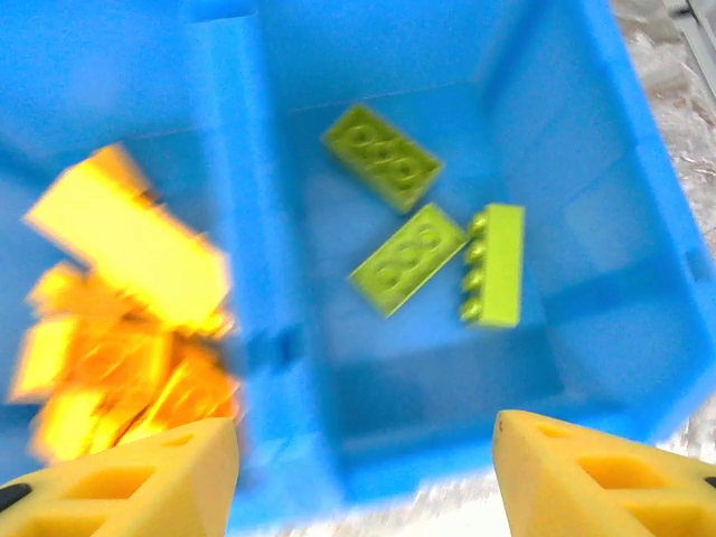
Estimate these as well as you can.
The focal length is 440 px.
Prompt: Up or down in my own frame, to aim at the green brick seen at (392, 162)? Tell me briefly.
Response: Move up in the image.

Prompt: If the end effector travels 2 inches straight along where it's pointed, does it stop short of the blue bin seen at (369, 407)? Answer yes or no.
Response: Yes.

Prompt: Which way is the green brick seen at (392, 162), left or right of the gripper jaws? Tell me briefly.
Response: I'm going with right.

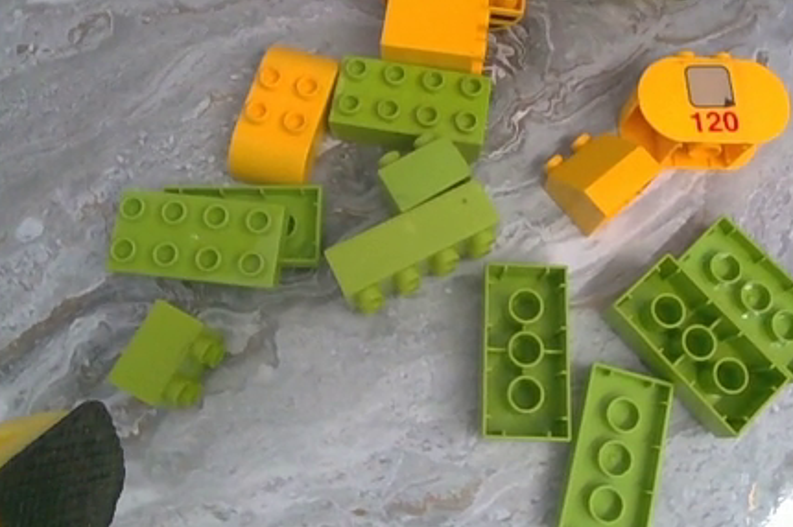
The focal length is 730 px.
Prompt: Up or down in my own frame, to aim at the small green brick seen at (615, 470)? Tell me briefly.
Response: Move down in the image.

Prompt: If the end effector travels 4 inches straight along where it's pointed, does it stop short of the long orange plastic brick seen at (283, 120)? Answer yes or no.
Response: Yes.

Prompt: Which way is the small green brick seen at (615, 470), left or right of the gripper jaws? Tell me briefly.
Response: I'm going with right.

